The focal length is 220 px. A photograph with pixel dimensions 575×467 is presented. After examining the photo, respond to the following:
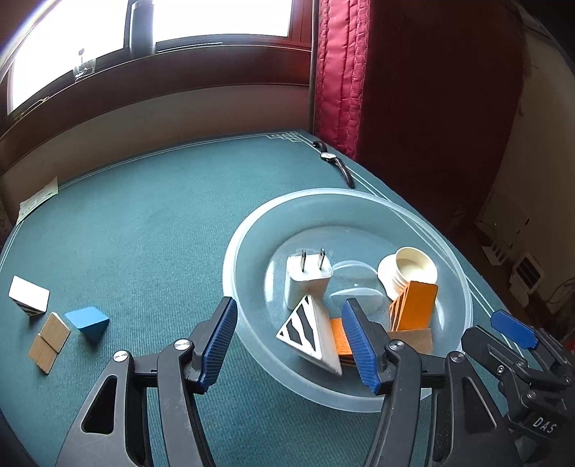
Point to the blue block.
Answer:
(88, 322)

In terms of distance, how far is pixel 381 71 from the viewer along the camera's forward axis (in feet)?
0.947

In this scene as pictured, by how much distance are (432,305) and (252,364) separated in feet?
0.484

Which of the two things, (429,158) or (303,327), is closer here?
(303,327)

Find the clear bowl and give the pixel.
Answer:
[244,234]

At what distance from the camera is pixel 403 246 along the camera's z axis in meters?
0.234

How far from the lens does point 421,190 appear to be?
1.772 ft

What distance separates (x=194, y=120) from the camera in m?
0.438

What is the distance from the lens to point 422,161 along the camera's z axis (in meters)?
0.467

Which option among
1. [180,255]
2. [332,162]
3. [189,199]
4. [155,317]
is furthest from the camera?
[332,162]

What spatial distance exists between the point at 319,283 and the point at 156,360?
0.109 meters

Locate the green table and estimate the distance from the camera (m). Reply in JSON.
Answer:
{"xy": [144, 223], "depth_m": 0.231}

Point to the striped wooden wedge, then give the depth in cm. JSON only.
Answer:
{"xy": [311, 332], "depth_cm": 12.4}

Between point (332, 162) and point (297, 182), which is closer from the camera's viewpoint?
point (297, 182)

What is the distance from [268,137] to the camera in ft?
1.518

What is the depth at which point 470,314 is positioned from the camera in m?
0.136

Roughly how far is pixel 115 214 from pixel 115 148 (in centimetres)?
29.6

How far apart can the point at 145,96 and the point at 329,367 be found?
0.586 metres

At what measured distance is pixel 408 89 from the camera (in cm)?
32.4

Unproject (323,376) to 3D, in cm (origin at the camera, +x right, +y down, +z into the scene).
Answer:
(2.5, 9.2, 13.3)

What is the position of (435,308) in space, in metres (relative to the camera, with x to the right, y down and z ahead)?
(0.146, 0.064, 0.178)
